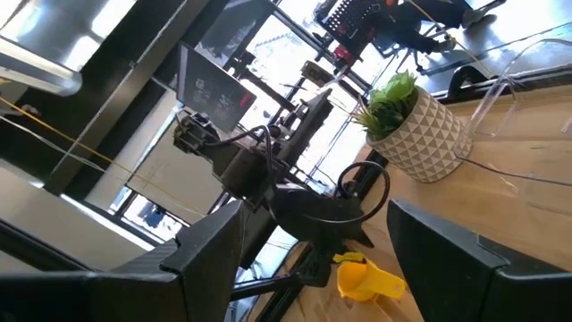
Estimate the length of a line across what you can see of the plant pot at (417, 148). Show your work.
Actual size ≈ 12.5 cm
Edges: (397, 167), (451, 112)
Size in the image = √((451 - 397)² + (167 - 112)²) = 77 px
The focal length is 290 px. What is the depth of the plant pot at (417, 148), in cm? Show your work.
Depth = focal length · actual size / size in the image = 290 · 12.5 / 77 = 47.1 cm
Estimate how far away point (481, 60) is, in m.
2.27
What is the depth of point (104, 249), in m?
2.89
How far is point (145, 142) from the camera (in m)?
3.15
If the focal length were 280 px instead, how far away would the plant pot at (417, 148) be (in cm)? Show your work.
Depth = focal length · actual size / size in the image = 280 · 12.5 / 77 = 45.5 cm
